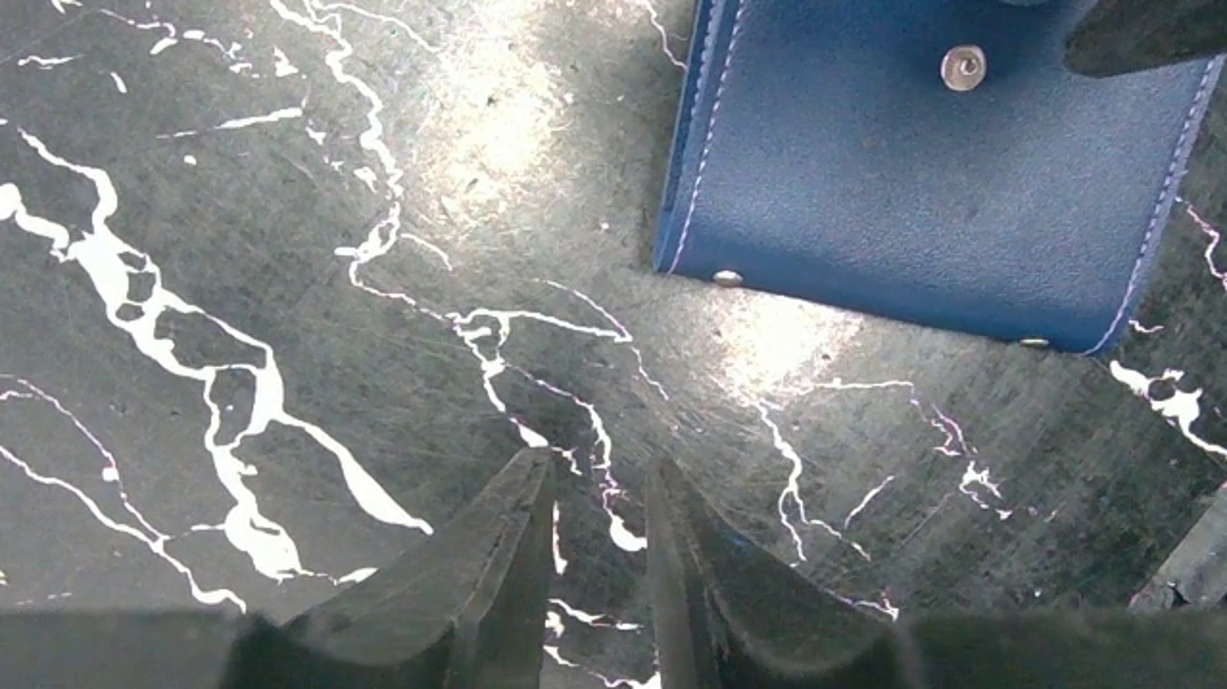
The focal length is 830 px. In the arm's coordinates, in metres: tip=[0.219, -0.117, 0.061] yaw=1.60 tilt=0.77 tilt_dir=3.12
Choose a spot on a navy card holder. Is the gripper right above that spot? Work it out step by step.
Navy card holder: pixel (924, 183)
Spot straight below the gripper: (585, 428)
Gap right in the image ≈ 0.071 m
Gap up in the image ≈ 0.056 m
Image right, in the arm's axes = (cos(yaw), sin(yaw)) = (cos(1.60), sin(1.60)) = (-0.029, 1.000)
Image up, in the arm's axes = (-sin(yaw), cos(yaw)) = (-1.000, -0.029)
Move = gap right × image right + gap up × image up = 0.071 × (-0.029, 1.000) + 0.056 × (-1.000, -0.029) = (-0.058, 0.069) m
Target = tip + move = (0.219, -0.117) + (-0.058, 0.069) = (0.161, -0.048) m
Distance to move = √((-0.058)² + 0.069²) = 0.090 m
Lined up (within 0.02 m)? 0.090 ≥ 0.02, so no
